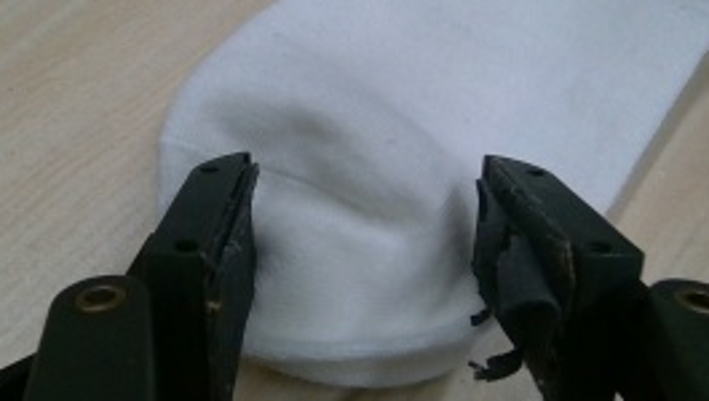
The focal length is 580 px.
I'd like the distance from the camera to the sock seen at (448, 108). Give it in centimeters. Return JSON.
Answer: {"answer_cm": 11.9}
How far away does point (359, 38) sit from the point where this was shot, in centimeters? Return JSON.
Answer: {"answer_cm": 12.5}
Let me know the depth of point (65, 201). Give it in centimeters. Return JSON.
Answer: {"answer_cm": 11.1}
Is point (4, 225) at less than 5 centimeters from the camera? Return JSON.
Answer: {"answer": false}
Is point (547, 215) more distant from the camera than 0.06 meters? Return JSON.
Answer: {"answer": true}
